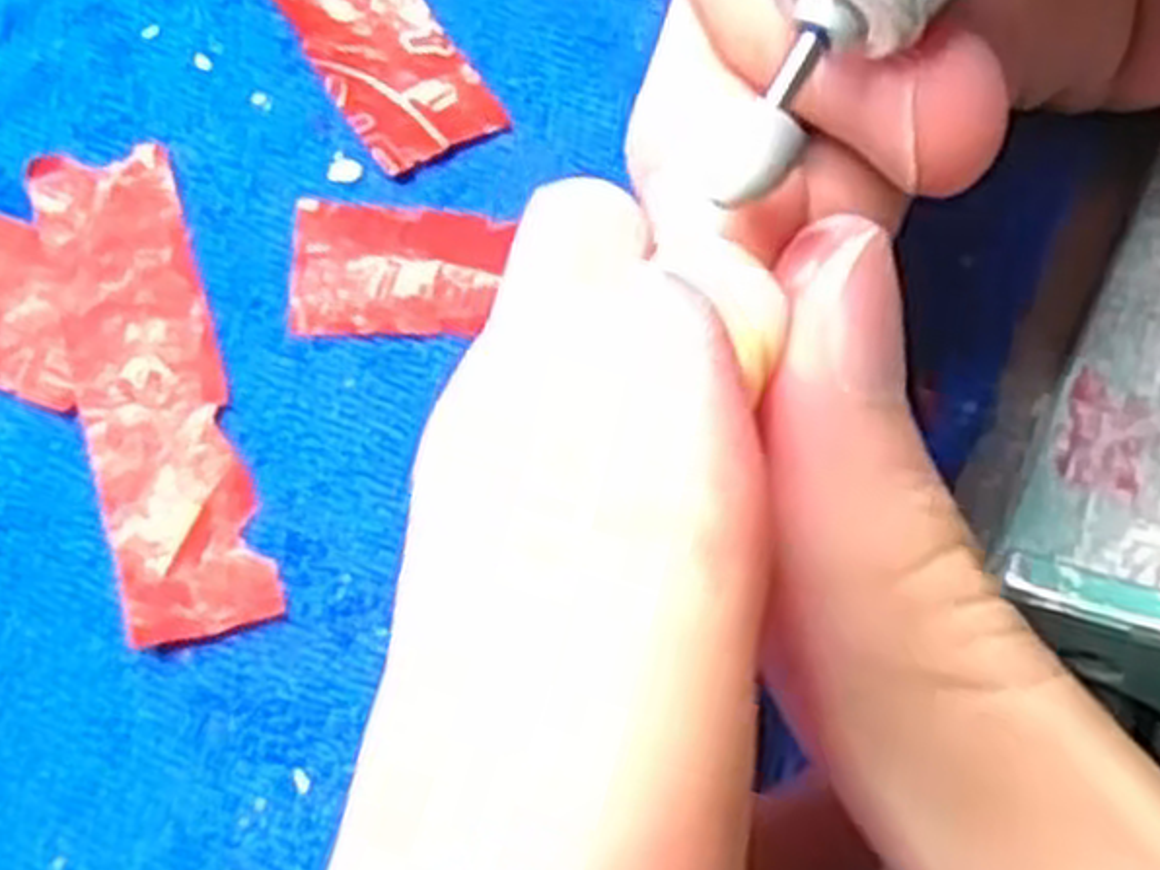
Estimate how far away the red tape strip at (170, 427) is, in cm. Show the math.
Edges: (97, 167), (208, 641)
Real size ≈ 5.3 cm
Size in the image = √((208 - 97)² + (641 - 167)²) = 487 px
Focal length ≈ 1530 px
Distance from the camera = focal length × real size / size in the image = 1530 × 5.3 / 487 = 16.7 cm
